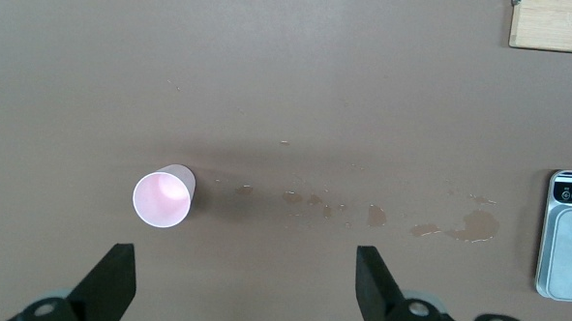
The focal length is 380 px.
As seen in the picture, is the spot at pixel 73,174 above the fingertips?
Yes.

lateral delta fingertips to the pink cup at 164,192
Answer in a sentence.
To be in line with the pink cup at 164,192, the fingertips should slide 0.153 m to the left.

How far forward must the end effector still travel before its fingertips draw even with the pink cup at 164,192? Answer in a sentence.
The pink cup at 164,192 lies ahead of the gripper tips, along the gripper axis, by 0.399 m.

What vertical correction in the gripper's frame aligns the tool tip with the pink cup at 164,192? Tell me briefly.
The gripper should go 0.096 m down.

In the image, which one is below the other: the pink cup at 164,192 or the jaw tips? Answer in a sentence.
In the image, the jaw tips are below the pink cup at 164,192.

